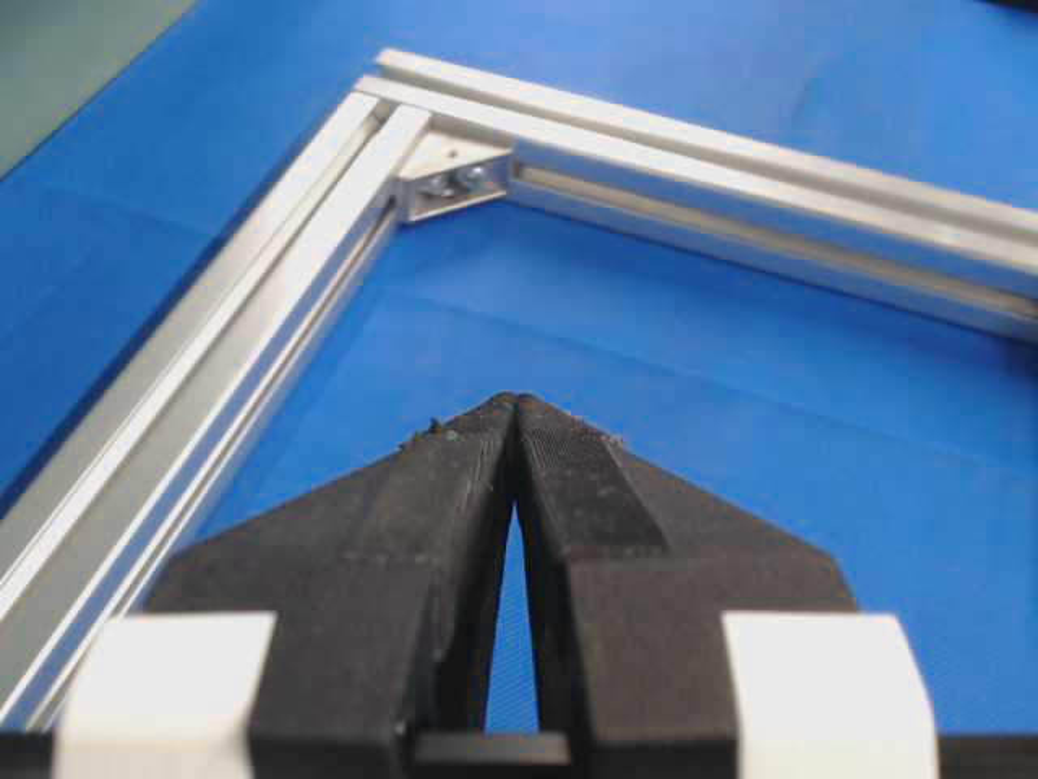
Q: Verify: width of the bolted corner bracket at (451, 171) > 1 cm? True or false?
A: true
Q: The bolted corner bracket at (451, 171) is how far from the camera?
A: approximately 334 mm
